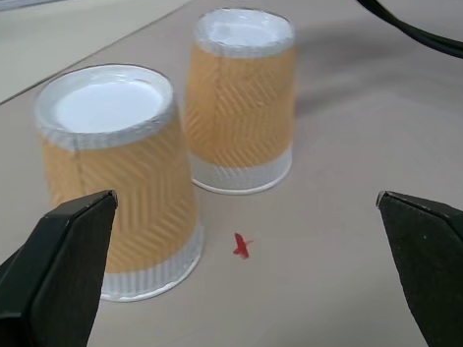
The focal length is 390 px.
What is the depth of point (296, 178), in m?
0.25
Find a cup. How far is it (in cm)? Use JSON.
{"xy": [108, 124], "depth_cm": 14.5}
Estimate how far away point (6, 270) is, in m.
0.07
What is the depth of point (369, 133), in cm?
28.5
